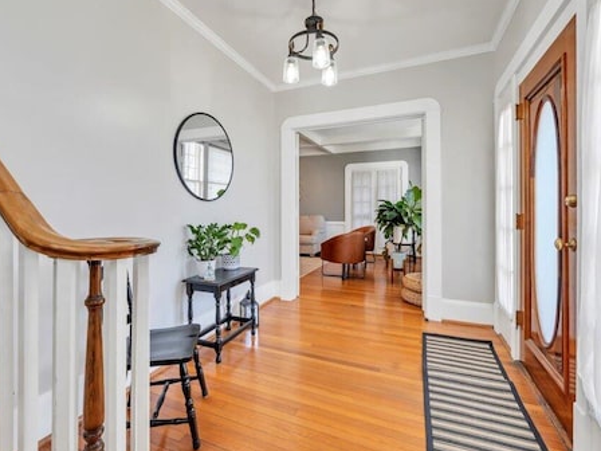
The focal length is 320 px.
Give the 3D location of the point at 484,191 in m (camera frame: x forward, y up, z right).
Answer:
(3.11, 0.34, 1.75)

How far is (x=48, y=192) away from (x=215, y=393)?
1.47m

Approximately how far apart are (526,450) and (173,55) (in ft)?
10.4

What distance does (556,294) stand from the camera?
185cm

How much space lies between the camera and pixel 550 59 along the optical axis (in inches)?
69.6

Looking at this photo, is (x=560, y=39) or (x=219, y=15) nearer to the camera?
(x=560, y=39)

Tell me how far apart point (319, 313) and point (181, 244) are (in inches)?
66.9

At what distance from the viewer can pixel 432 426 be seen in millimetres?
1747

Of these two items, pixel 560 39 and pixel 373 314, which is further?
pixel 373 314

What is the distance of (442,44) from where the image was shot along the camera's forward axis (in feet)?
9.82

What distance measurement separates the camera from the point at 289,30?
2678 mm

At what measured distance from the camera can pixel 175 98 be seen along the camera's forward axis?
92.1 inches

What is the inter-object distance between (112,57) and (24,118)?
67 cm

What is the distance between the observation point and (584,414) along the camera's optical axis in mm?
1466

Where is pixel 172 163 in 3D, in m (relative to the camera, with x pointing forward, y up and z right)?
(2.33, 0.47, -0.97)

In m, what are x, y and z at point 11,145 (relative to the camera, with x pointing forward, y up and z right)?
(1.39, 0.37, -1.33)

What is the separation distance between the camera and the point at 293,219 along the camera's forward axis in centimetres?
389

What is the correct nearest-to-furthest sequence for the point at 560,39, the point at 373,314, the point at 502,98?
the point at 560,39 < the point at 502,98 < the point at 373,314

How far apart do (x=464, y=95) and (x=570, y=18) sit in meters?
1.66

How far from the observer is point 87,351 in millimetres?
852

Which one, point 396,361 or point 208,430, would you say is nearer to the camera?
point 208,430

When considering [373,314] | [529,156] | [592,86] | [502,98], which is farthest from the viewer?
[373,314]

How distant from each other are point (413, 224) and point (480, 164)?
61.4 inches
